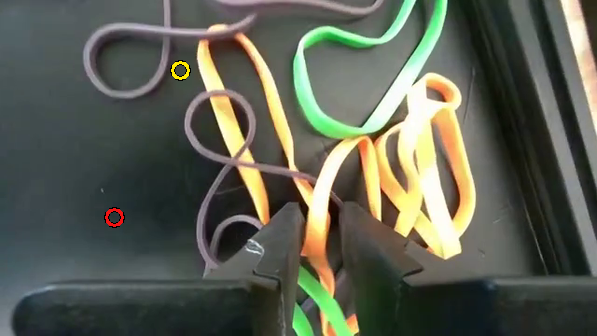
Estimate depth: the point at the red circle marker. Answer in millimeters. 104
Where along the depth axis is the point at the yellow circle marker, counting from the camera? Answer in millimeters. 103
